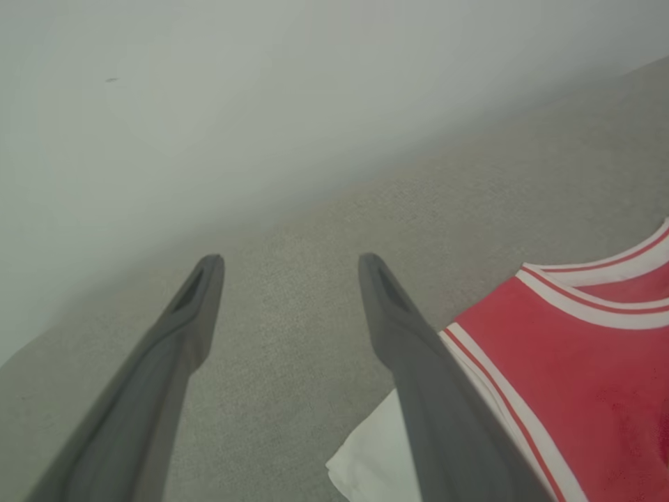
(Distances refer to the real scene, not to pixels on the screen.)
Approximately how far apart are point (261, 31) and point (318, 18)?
2.59 inches

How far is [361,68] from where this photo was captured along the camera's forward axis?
0.429 meters

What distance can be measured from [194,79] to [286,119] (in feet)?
0.400

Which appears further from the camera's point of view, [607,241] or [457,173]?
[457,173]

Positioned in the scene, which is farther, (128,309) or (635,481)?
(128,309)

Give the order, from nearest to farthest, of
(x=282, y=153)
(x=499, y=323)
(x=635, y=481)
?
(x=635, y=481), (x=499, y=323), (x=282, y=153)

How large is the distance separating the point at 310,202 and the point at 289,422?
0.366m

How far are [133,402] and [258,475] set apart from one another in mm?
219

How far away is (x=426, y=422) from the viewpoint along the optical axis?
0.067 metres

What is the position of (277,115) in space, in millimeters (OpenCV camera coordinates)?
(-73, -173, 426)

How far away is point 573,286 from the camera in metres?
0.286

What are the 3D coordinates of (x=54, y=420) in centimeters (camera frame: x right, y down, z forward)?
(-24.8, 15.2, 27.7)

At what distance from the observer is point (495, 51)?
0.498m

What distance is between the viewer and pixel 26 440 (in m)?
0.270

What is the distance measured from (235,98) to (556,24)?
487 millimetres

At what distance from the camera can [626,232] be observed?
1.025ft

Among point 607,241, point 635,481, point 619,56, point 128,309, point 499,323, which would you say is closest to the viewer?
point 635,481

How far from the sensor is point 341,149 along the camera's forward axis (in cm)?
50.9

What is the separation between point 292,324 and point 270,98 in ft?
0.901

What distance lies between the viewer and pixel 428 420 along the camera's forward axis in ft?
0.219

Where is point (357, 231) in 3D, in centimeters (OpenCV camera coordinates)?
(2.2, -2.0, 36.0)

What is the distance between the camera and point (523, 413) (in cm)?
23.7
